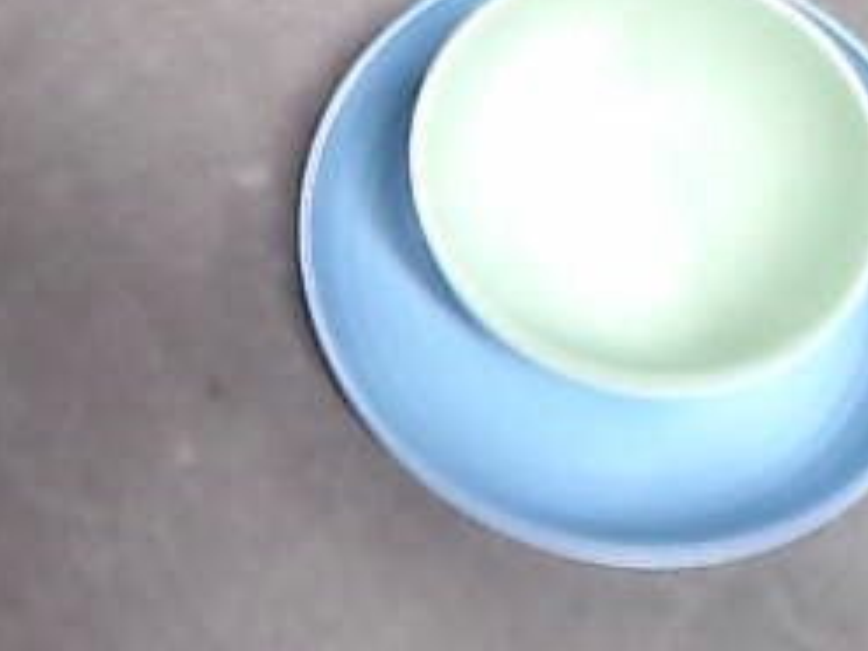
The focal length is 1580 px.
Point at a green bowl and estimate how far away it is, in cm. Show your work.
Pixel: (645, 152)
Edges: (449, 275), (852, 74)
Size in pixels = √((852 - 449)² + (275 - 74)²) = 450 px
True size ≈ 13.6 cm
Depth = focal length × true size / size in pixels = 1580 × 13.6 / 450 = 47.8 cm
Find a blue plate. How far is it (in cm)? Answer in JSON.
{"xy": [582, 470], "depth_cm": 46.1}
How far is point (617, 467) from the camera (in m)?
0.463
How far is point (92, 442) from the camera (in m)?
0.452
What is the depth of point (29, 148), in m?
0.488
